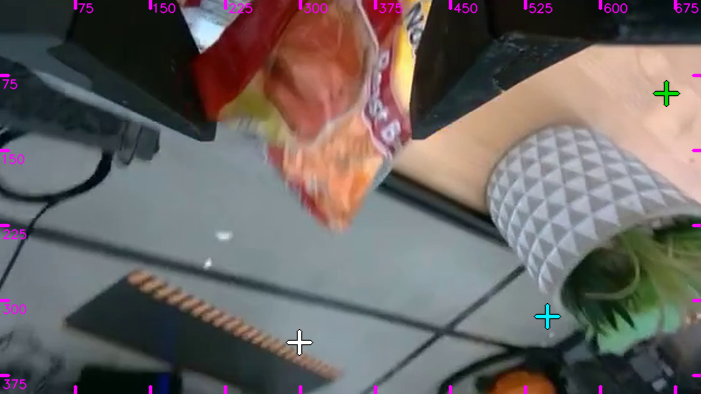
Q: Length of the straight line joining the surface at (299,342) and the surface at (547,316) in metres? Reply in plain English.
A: Around 1.50 metres, point to point.
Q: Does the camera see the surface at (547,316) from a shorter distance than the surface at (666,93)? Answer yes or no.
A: No.
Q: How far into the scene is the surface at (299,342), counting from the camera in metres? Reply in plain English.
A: 2.02 metres, roughly.
